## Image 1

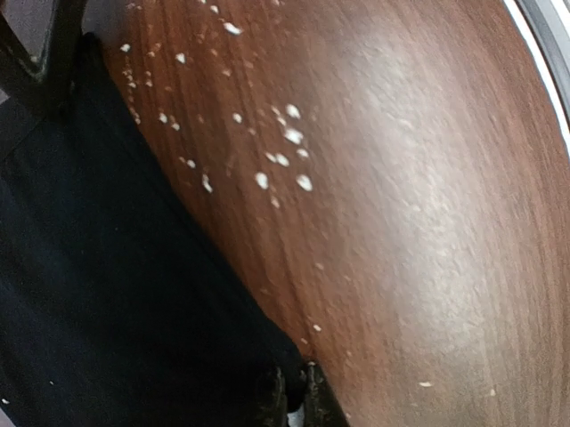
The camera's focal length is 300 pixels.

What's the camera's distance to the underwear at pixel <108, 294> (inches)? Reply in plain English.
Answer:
The camera is 3.7 inches from the underwear at pixel <108, 294>.
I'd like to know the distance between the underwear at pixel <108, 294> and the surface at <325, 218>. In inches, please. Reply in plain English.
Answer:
That's roughly 3.3 inches.
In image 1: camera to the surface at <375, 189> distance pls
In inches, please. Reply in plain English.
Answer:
The surface at <375, 189> sits about 3.6 inches away.
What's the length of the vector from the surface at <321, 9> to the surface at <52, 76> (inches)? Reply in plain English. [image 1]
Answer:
Looks like 3.8 inches.
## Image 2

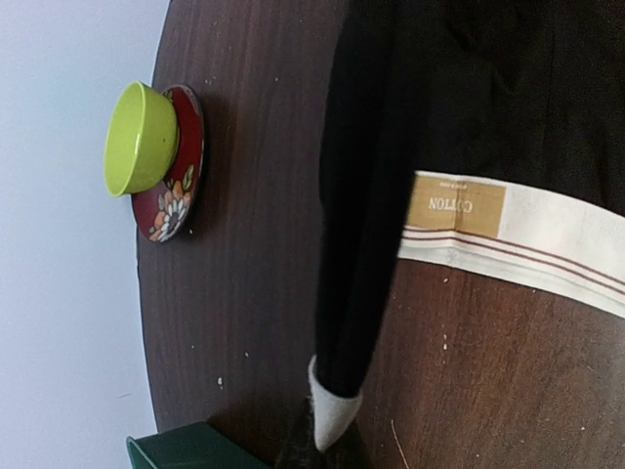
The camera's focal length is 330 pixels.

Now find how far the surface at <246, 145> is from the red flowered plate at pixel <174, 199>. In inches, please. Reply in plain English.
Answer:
Somewhere around 4.1 inches.
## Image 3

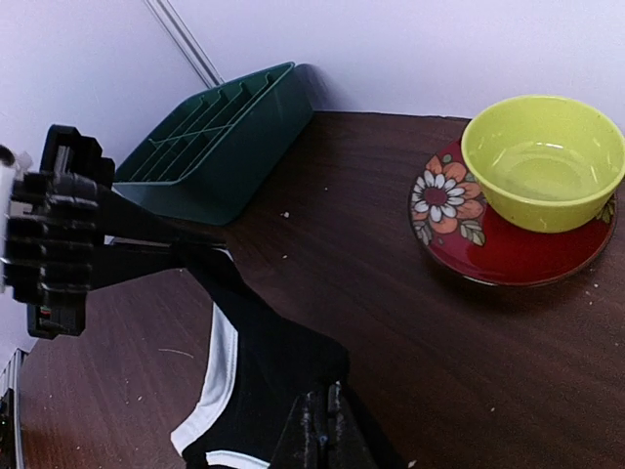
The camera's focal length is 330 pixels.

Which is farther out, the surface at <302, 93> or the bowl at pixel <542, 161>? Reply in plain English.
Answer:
The surface at <302, 93> sits farther back.
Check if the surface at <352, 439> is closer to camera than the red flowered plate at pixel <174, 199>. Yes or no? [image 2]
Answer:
Yes
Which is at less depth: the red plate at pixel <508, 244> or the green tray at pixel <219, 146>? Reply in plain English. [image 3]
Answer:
The red plate, it seems.
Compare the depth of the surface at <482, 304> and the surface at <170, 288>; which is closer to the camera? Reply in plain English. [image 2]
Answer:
the surface at <482, 304>
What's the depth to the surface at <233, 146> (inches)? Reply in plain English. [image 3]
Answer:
It's roughly 13.4 inches from the lens.
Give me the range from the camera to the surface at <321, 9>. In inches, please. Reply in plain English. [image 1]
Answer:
Close to 3.4 inches.
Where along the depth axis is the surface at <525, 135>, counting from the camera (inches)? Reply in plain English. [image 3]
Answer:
8.2 inches from the camera.
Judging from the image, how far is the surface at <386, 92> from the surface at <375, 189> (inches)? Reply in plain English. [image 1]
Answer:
Around 1.3 inches, point to point.
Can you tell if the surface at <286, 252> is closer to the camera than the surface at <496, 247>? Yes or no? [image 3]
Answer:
No
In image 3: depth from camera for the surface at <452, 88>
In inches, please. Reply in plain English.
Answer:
Around 11.5 inches.
